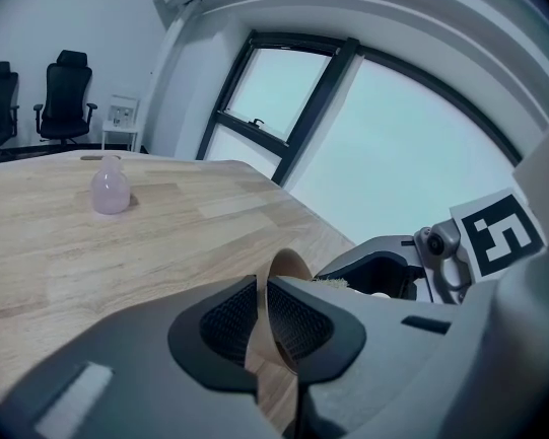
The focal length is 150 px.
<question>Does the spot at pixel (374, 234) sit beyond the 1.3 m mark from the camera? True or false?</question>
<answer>false</answer>
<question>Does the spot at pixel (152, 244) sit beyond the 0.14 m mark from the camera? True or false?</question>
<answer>true</answer>
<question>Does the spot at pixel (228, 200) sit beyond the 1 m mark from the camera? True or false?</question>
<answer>false</answer>
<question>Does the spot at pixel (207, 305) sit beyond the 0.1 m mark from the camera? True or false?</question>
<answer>false</answer>
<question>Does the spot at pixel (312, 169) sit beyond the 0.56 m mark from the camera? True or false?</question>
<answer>true</answer>
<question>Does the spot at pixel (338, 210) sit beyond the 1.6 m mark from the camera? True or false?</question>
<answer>false</answer>
